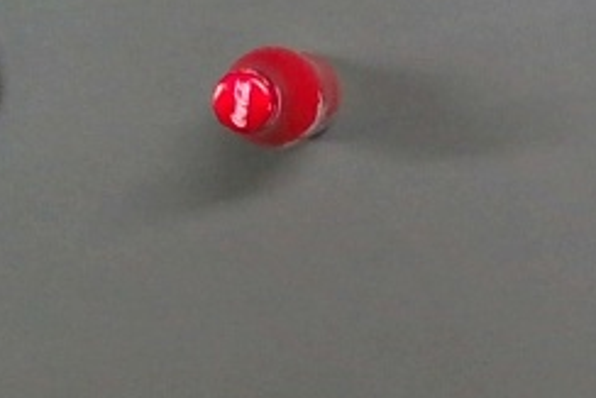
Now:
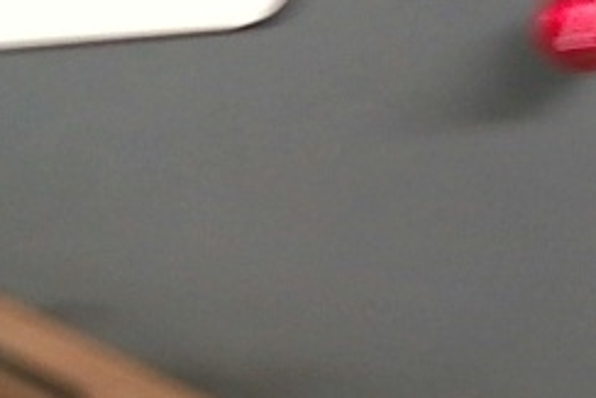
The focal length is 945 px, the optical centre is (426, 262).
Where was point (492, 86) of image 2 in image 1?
[210, 167]
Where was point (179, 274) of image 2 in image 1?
out of view
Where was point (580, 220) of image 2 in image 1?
[322, 291]
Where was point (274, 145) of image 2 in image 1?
out of view
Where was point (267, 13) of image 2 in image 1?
out of view
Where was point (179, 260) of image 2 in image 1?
out of view
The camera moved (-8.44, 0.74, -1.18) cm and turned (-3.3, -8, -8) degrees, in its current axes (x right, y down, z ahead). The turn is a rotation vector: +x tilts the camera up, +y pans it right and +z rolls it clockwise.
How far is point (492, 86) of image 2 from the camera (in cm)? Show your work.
Same point in image 1: (210, 167)
Lens distortion: small
With the camera's turn undone = (210, 167) rotated by (3.3, 8, 8) degrees = (363, 95)
Shift in x = 363 − 492 = -129 px
Pixels from centre = 363 − 426 = -63 px
Depth = (focal length × move right − pixels from centre × move ahead) / shift = (945 × (-8.44) − (-63) × (-1.18)) / (-129) = (-7975.8 − 74.34) / (-129) = -8050.14 / (-129) = 62.4 cm
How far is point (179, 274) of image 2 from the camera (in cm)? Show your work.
Same point in image 1: out of view, so can't triangulate
Depth by eye ≈ 68.2 cm
